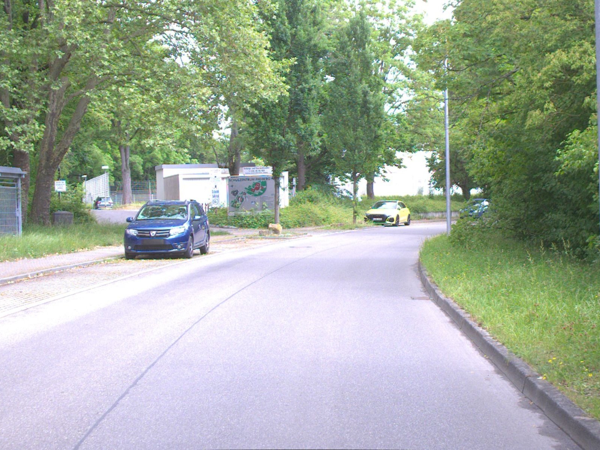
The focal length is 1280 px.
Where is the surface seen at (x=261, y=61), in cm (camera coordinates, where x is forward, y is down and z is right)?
(4294, -543, -128)

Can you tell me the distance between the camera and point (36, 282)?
24091 millimetres

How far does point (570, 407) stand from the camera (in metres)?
9.11

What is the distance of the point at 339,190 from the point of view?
258 feet

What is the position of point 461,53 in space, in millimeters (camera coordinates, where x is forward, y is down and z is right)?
(24784, -3290, 3107)

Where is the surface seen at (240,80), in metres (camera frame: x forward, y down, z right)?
(46.61, -5.20, -2.14)

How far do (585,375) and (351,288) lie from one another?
12.4 meters

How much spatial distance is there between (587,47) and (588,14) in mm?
1074

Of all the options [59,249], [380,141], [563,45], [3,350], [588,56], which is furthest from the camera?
[380,141]

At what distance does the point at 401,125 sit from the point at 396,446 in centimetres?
7219

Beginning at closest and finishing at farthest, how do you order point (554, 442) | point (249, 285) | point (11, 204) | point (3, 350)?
point (554, 442) → point (3, 350) → point (249, 285) → point (11, 204)

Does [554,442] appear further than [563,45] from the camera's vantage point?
No

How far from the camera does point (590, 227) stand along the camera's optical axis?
25.4m

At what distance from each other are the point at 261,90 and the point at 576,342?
34177mm

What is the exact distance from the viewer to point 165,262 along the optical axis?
31.4 metres

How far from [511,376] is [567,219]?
1576 centimetres

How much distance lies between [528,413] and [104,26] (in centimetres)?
3452

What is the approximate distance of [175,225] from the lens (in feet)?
107

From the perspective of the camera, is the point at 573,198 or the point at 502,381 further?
the point at 573,198

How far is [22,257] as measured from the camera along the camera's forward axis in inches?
1231

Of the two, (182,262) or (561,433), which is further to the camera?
(182,262)

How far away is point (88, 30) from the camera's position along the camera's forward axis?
3884cm

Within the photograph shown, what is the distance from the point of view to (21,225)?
4004 centimetres
